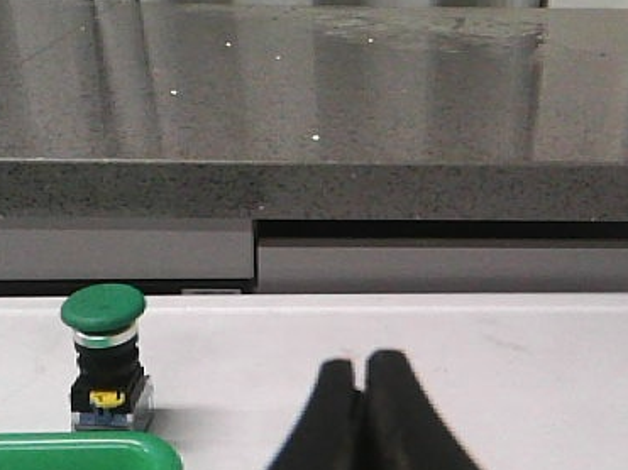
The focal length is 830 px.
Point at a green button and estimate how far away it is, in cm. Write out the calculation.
Pixel: (107, 306)
Endpoints: (61, 309), (144, 309)
Span in pixels = 144 - 61 = 83 px
Physical span: about 3.7 cm
Depth = focal length * physical span / span in pixels = 830 * 3.7 / 83 = 37.0 cm
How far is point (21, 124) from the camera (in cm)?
58.0
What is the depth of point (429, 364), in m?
0.491
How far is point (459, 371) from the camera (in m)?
0.486
